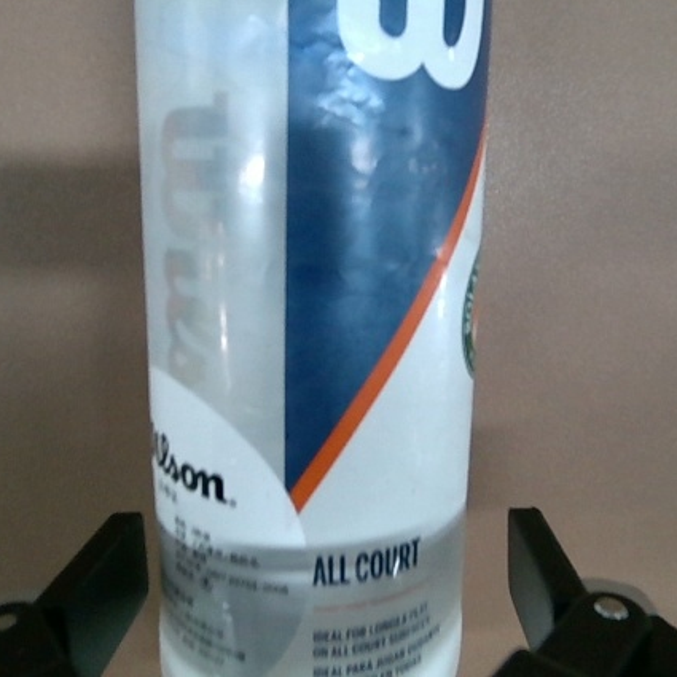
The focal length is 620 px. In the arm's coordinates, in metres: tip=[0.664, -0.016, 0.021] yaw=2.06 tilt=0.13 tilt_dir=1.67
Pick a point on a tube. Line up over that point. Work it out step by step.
Tube: at (328, 550)
Spot straight below the gripper: (327, 521)
Gap right in the picture ≈ -0.003 m
Gap up in the picture ≈ 0.021 m, ignoring height (the point only appears below the landing spot because of the viewpoint)
Picture right, in the arm's axes = (cos(yaw), sin(yaw)) = (cos(2.06), sin(2.06)) = (-0.470, 0.883)
Picture up, in the arm's axes = (-sin(yaw), cos(yaw)) = (-0.883, -0.470)
Move = gap right × picture right + gap up × picture up = -0.003 × (-0.470, 0.883) + 0.021 × (-0.883, -0.470) = (-0.017, -0.013) m
New position = tip + move = (0.664, -0.016) + (-0.017, -0.013) = (0.647, -0.029) m
Length of the move = √((-0.017)² + (-0.013)²) = 0.021 m
Lined up to begin with (within 0.02 m)? 0.021 ≥ 0.02, so no
